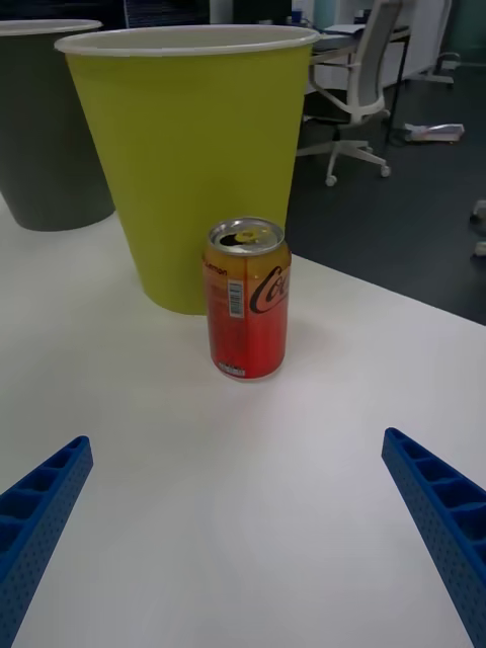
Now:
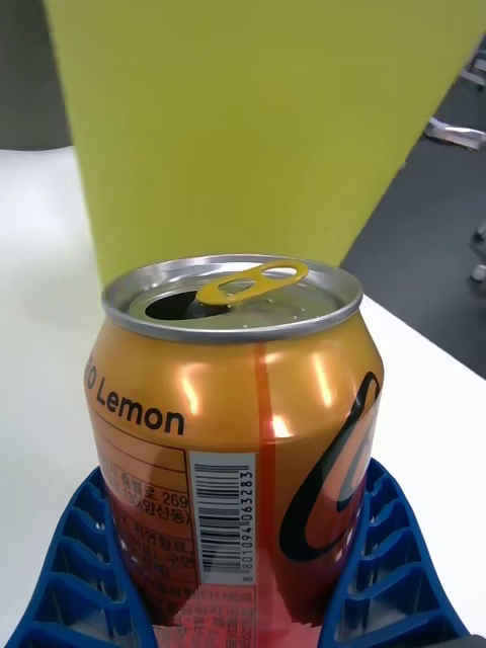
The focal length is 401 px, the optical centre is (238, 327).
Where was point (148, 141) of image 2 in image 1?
[155, 193]
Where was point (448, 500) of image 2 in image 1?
[375, 358]
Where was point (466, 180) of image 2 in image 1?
[453, 170]
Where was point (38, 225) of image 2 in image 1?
[98, 267]
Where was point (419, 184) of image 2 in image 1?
[408, 185]
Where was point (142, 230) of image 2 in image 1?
[161, 241]
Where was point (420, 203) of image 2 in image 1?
[412, 201]
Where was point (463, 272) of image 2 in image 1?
[466, 252]
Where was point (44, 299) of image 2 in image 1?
[112, 304]
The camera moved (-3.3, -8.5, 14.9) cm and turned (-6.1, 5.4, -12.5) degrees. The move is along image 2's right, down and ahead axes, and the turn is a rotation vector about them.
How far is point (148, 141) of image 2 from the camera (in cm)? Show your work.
Match in image 1: (155, 193)
Lens distortion: small
Without the rotation = (155, 193) rotated by (6.1, -5.4, 12.5) degrees = (148, 120)
Shift in y = 120 - 141 = -21 px
Pixels from centre = 120 - 327 = -207 px
Depth = (focal length * move down - pixels from centre * move ahead) / shift = (401 * (-8.5) - (-207) * 14.9) / (-21) = (-3408.5 - (-3084.3)) / (-21) = -324.2 / (-21) = 15.4 cm
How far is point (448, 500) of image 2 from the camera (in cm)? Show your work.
Match in image 1: (375, 358)
Lens distortion: small
Without the rotation = (375, 358) rotated by (6.1, -5.4, 12.5) degrees = (329, 339)
Shift in y = 339 - 500 = -161 px
Pixels from centre = 339 - 327 = 12 px
Depth = (focal length * move down - pixels from centre * move ahead) / shift = (401 * (-8.5) - 12 * 14.9) / (-161) = (-3408.5 - 178.8) / (-161) = -3587.3 / (-161) = 22.3 cm
